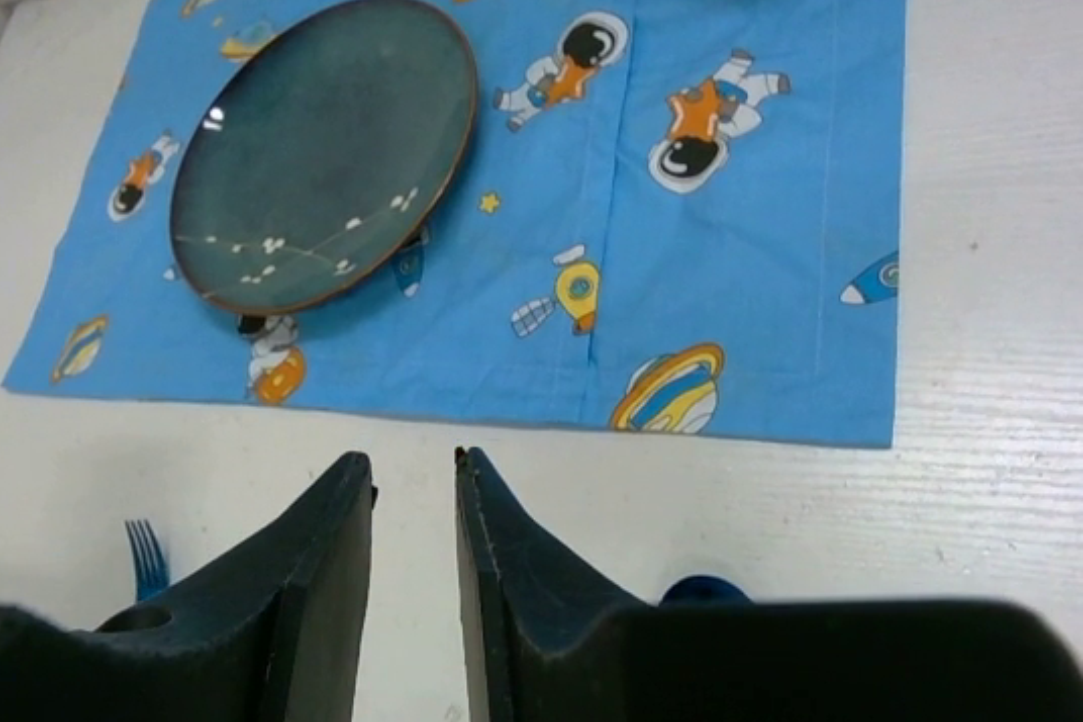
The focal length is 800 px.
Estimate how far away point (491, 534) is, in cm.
10.1
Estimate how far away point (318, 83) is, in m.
0.50
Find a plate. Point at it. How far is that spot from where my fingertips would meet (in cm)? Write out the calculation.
Where the fingertips would meet: at (412, 467), depth ≈ 14.9 cm
Plate: at (326, 156), depth ≈ 48.3 cm
Forward = object depth − fingertip depth = 48.3 − 14.9 = 33.4 cm
Right of the fingertips ≈ -6.4 cm
Down from the fingertips ≈ -14.4 cm
Straight-line distance = √(forward² + right² + down²) = √(33.4² + (-6.4)² + (-14.4)²) = 36.9 cm
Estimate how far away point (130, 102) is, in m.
0.62
